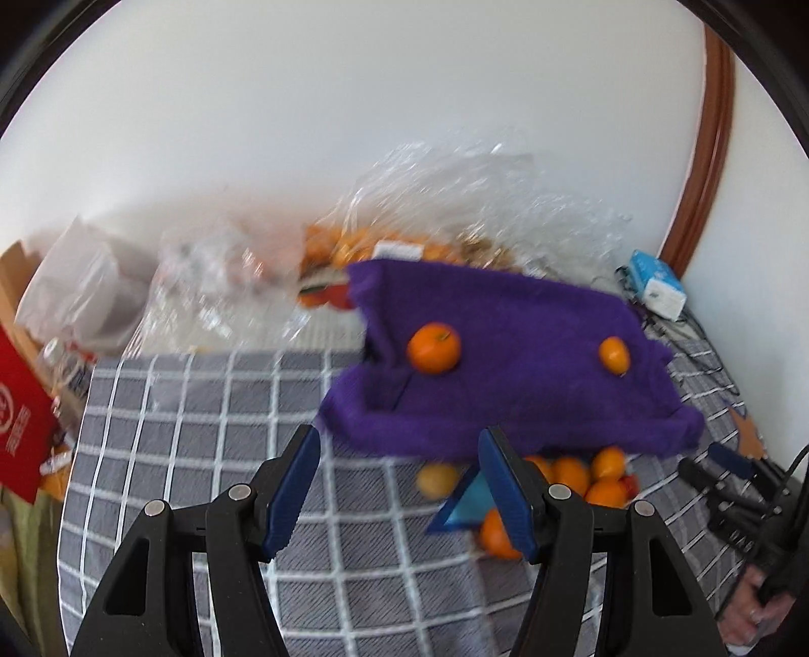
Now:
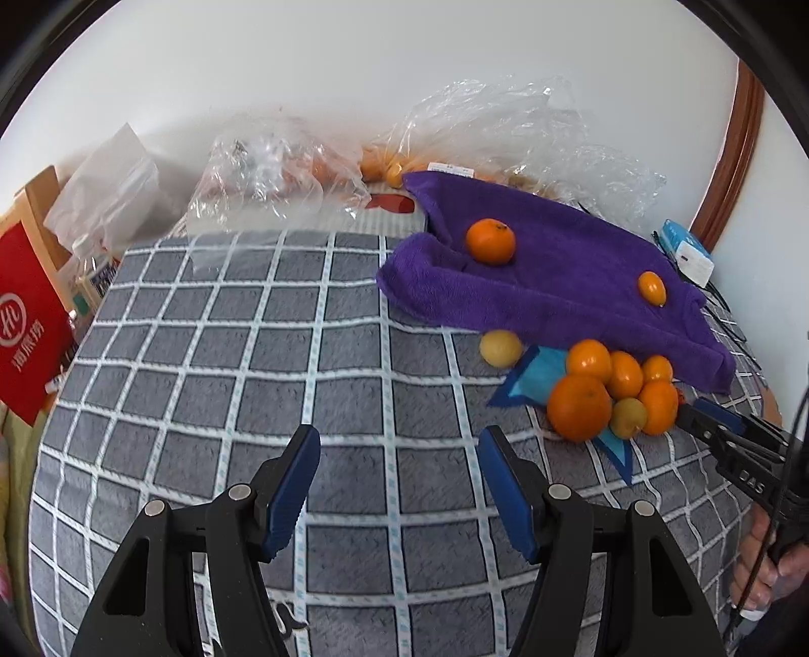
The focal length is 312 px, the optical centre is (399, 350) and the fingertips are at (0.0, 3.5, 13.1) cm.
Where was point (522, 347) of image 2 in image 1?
[459, 474]
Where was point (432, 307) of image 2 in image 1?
[371, 443]
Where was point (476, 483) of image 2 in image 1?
[412, 603]
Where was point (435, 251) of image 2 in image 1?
[370, 385]
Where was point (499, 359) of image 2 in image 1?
[433, 493]
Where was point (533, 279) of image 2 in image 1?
[481, 378]
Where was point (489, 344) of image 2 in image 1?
[424, 480]
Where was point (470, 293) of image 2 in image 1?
[405, 432]
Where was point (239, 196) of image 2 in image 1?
[190, 305]
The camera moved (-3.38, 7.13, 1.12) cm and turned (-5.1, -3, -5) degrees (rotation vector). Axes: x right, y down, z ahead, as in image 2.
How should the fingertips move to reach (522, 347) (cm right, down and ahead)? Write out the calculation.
In image 1: (459, 474)
Lens distortion: too large to triangulate
Depth by eye ≈ 18.2 cm
Right of the camera ≈ 7.6 cm
Down from the camera ≈ -0.2 cm
From the fingertips = (right, down, depth) - fingertips = (7.6, -0.2, 18.2) - (0.0, 3.5, 13.1) = (7.6, -3.7, 5.1) cm
Between the fingers? no
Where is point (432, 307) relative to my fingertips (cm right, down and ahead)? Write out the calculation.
In image 1: (371, 443)
Lens distortion: small
Without the rotation = (371, 443) rotated by (5.1, 3, 5) degrees = (381, 411)
Parallax in y = 411 - 307 = 104 px
Pixels from centre = 411 - 350 = 61 px
Depth = (focal length · move down - pixels from centre · move ahead) / parallax = (312 · 7.13 - 61 · 1.12) / 104 = (2224.56 - 68.32) / 104 = 2156.24 / 104 = 20.7 cm
Right of the camera = (x - centre x) · depth / focal length = (432 - 399) · 20.7 / 312 = 2.2 cm
Down from the camera = (y - centre y) · depth / focal length = (307 - 350) · 20.7 / 312 = -2.9 cm
From the fingertips = (right, down, depth) - fingertips = (2.2, -2.9, 20.7) - (0.0, 3.5, 13.1) = (2.2, -6.4, 7.6) cm
Between the fingers? no
